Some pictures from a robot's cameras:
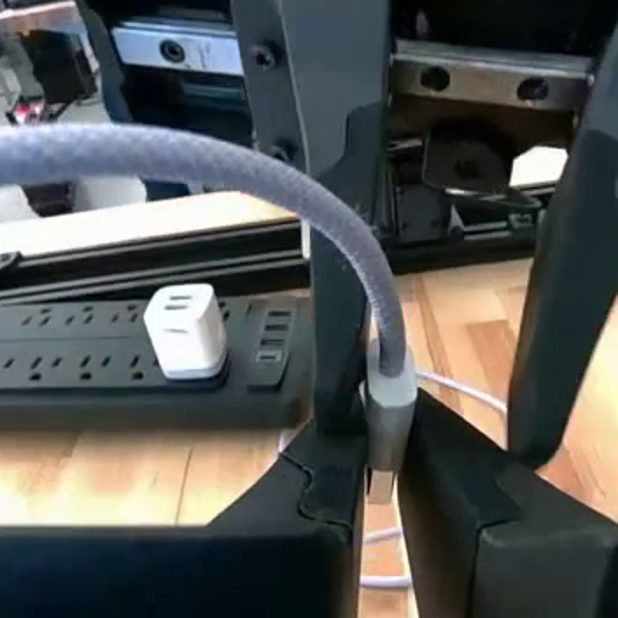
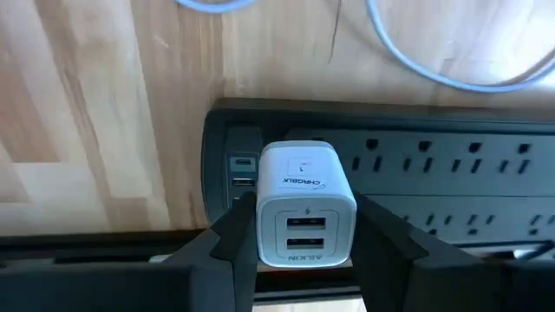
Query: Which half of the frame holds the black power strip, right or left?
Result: Right.
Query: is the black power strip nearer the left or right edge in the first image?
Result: Left.
